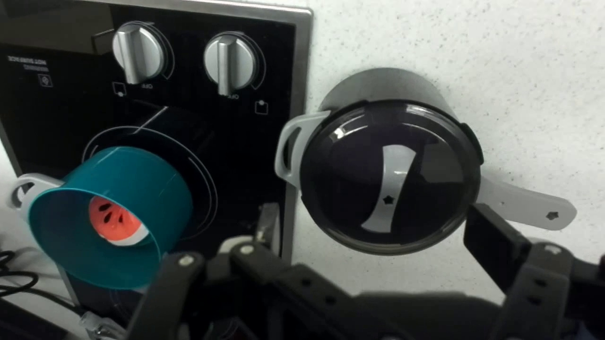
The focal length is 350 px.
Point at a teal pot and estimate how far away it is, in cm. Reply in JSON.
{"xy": [137, 180], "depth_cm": 29.0}
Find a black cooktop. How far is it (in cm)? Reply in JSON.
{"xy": [47, 123], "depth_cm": 32.8}
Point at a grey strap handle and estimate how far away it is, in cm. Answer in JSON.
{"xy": [396, 177], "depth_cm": 20.3}
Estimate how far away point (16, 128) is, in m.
0.336
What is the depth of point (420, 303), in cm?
9.3
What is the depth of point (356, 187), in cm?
21.8
